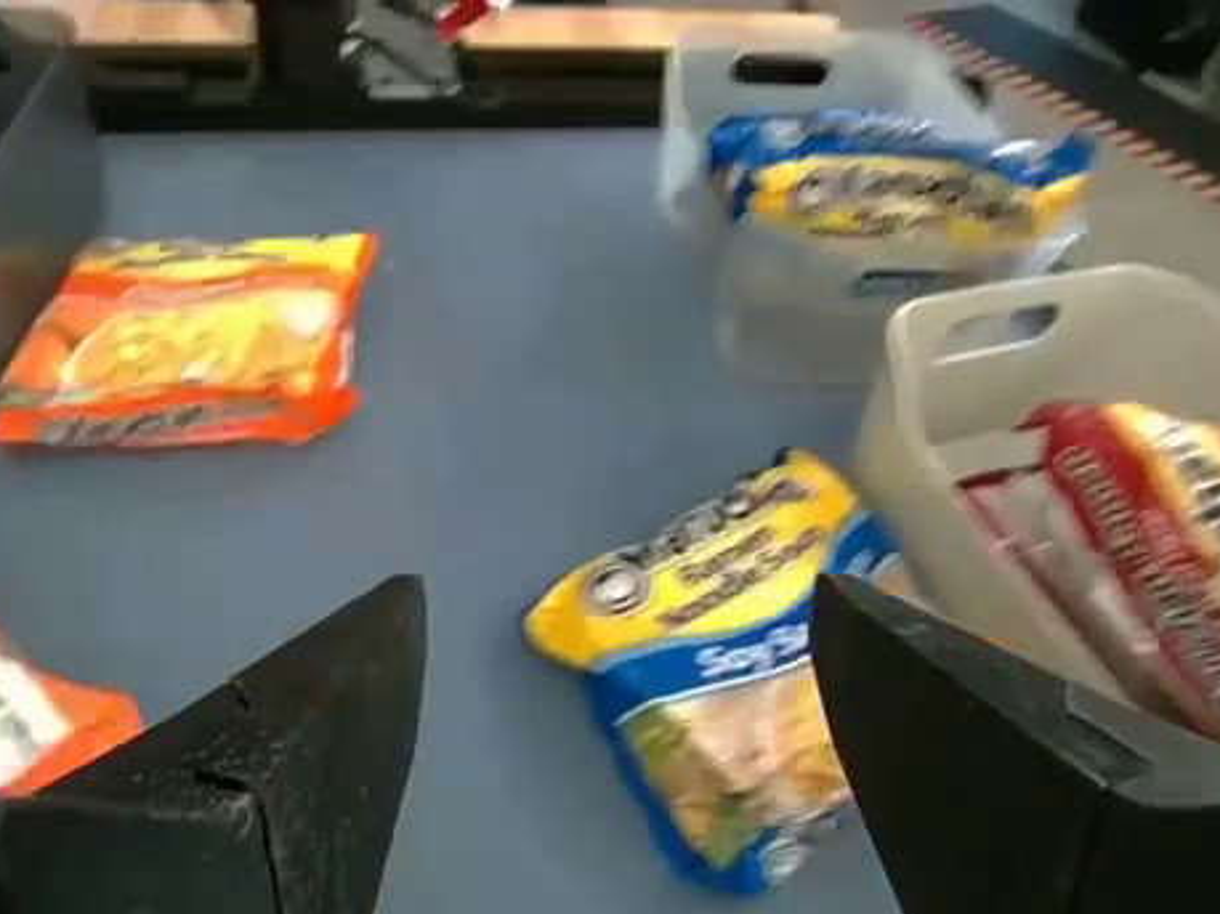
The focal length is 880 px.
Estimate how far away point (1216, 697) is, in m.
0.216
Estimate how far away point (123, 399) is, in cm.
30.6
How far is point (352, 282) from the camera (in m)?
0.361
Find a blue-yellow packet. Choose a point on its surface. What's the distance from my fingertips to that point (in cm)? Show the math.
Where the fingertips would meet: pixel (644, 623), depth ≈ 10.9 cm
Blue-yellow packet: pixel (737, 676), depth ≈ 25.2 cm
Forward = object depth − fingertip depth = 25.2 − 10.9 = 14.3 cm
Right of the fingertips ≈ 4.1 cm
Down from the fingertips ≈ 4.0 cm
Total distance = √(forward² + right² + down²) = √(14.3² + 4.1² + 4.0²) = 15.4 cm
